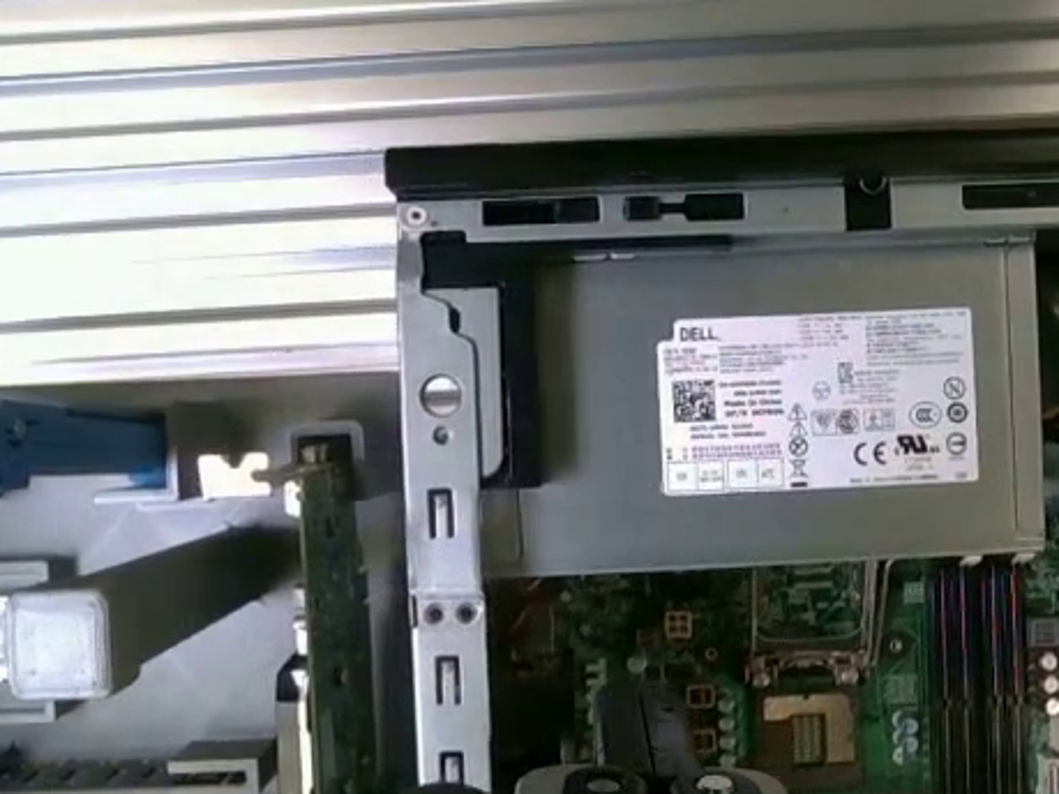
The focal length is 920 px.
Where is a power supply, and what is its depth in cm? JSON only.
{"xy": [760, 428], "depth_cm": 22.1}
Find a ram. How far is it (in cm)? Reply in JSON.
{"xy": [331, 622], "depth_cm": 31.5}
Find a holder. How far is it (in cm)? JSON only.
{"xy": [68, 776], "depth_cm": 36.2}
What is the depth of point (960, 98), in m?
0.37
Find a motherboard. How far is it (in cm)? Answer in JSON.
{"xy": [714, 649], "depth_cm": 36.3}
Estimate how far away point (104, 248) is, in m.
0.38
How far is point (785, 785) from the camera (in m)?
0.36
